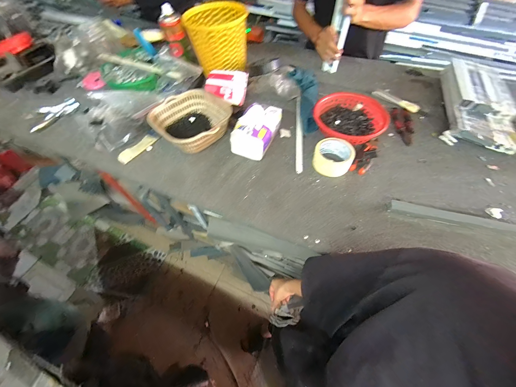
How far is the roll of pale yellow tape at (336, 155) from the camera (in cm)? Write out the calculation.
Edge pixels: (312, 157), (355, 157)
Physical size ≈ 11.2 cm
Apparent size = 355 − 312 = 43 px
Focal length ≈ 220 px
Distance = focal length × physical size ÷ apparent size = 220 × 11.2 ÷ 43 = 57.3 cm
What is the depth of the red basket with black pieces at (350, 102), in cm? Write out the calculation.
Edge pixels: (313, 118), (390, 118)
Physical size ≈ 22.0 cm
Apparent size = 390 − 313 = 77 px
Distance = focal length × physical size ÷ apparent size = 220 × 22.0 ÷ 77 = 62.9 cm
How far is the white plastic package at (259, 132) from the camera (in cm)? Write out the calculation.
Edge pixels: (270, 105), (243, 157)
Physical size ≈ 15.9 cm
Apparent size = √((270 − 243)² + (157 − 105)²) = 59 px
Distance = focal length × physical size ÷ apparent size = 220 × 15.9 ÷ 59 = 59.3 cm
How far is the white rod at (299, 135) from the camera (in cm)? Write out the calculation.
Edge pixels: (299, 96), (299, 174)
Physical size ≈ 23.4 cm
Apparent size = 174 − 96 = 78 px
Distance = focal length × physical size ÷ apparent size = 220 × 23.4 ÷ 78 = 66.0 cm
